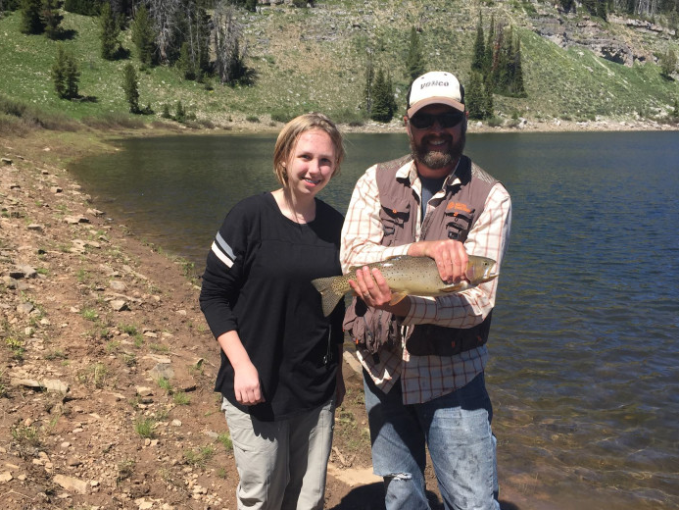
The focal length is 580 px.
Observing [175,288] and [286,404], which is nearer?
[286,404]

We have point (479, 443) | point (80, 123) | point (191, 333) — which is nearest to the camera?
point (479, 443)

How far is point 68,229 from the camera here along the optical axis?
1439 cm

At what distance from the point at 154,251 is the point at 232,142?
155 ft

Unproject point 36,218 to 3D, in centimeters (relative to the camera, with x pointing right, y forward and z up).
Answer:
(-753, 1435, 91)

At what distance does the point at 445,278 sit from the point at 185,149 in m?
50.3

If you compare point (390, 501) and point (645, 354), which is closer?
point (390, 501)

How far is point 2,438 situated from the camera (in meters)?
4.75

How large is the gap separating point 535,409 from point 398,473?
5.62 meters

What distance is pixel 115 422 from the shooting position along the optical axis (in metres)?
5.67

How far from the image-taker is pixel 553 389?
9.26 meters

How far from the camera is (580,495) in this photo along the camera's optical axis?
664 cm

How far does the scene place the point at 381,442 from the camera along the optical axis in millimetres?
3708

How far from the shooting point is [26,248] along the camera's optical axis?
11046mm

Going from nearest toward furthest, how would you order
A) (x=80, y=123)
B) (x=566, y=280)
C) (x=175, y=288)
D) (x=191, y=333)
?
(x=191, y=333) < (x=175, y=288) < (x=566, y=280) < (x=80, y=123)

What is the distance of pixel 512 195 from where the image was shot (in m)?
30.4

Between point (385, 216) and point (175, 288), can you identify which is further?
point (175, 288)

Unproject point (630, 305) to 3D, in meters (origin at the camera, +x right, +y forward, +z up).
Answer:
(6.99, 13.81, -1.21)

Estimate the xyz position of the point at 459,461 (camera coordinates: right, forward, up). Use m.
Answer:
(0.68, 3.28, -1.18)

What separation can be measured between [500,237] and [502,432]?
5.50 m

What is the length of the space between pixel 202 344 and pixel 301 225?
18.7 ft

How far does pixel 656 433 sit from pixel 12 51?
299ft

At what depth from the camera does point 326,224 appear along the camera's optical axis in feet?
12.6
